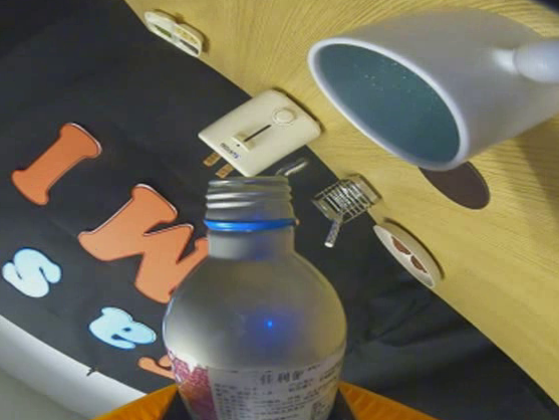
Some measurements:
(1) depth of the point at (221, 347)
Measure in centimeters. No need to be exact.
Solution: 9 cm
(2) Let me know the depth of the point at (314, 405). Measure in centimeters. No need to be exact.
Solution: 10 cm
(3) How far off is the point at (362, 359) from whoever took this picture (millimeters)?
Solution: 1243 mm
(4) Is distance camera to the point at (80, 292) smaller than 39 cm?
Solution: No
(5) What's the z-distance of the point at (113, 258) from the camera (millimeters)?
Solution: 920 mm
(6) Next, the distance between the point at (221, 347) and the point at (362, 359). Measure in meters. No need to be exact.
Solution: 1.39 m
